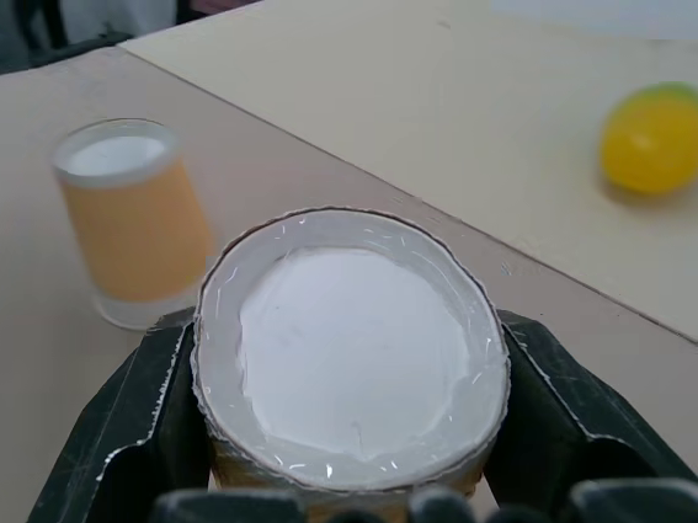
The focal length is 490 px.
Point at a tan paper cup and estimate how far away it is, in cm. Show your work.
Position in the image: (351, 363)
Edges: (194, 381), (503, 344)
Size in the image = √((503 - 194)² + (381 - 344)²) = 311 px
Actual size ≈ 4.6 cm
Distance from the camera = focal length × actual size / size in the image = 490 × 4.6 / 311 = 7.2 cm
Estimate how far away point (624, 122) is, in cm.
30.8
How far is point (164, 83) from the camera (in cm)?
51.1
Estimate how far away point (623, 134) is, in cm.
30.7
